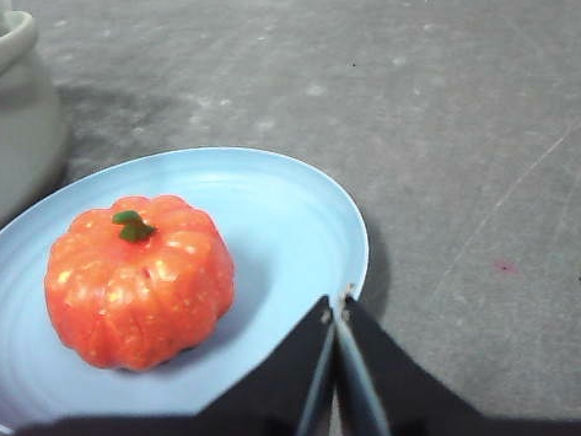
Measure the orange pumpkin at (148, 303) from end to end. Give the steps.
True size ≈ 7.4 cm
Edges: (101, 209), (174, 355)
Apparent size = √((174 - 101)² + (355 - 209)²) = 163 px
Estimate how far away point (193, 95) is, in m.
0.467
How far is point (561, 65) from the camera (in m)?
0.457
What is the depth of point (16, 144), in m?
0.301
